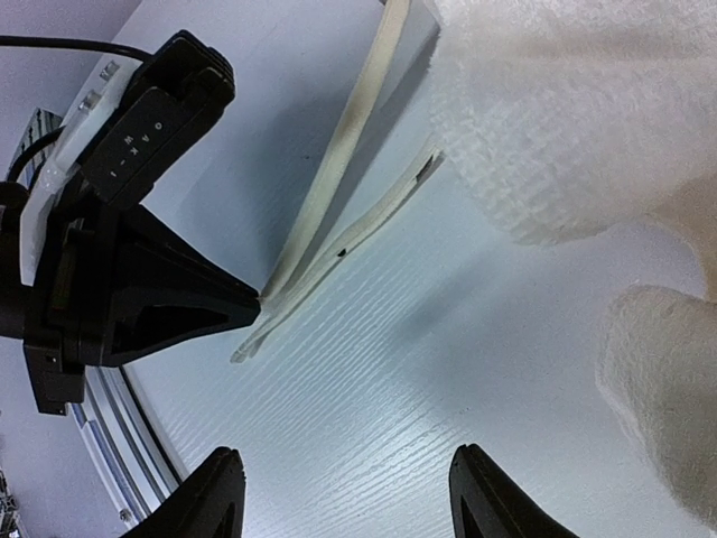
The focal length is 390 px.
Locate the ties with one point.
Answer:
(328, 175)

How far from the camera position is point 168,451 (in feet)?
0.761

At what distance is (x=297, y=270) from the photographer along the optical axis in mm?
198

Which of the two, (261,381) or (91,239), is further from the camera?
(261,381)

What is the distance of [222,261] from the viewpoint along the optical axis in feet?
0.725

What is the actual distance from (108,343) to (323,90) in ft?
0.561

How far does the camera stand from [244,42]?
23.6 centimetres

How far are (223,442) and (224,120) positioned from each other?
8.09 inches

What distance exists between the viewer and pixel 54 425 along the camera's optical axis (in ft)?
0.962

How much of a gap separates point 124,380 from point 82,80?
386 mm

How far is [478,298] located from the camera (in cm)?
16.0

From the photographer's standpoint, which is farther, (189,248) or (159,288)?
(189,248)

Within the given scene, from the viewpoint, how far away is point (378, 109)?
18.8 cm

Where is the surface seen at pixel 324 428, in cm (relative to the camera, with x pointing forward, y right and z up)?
(18.4, -1.4, -8.1)

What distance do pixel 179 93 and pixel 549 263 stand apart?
0.149m

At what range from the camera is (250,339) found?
0.207 m

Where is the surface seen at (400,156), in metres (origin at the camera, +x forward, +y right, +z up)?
(0.180, 0.024, 0.055)

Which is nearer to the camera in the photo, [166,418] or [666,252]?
[666,252]
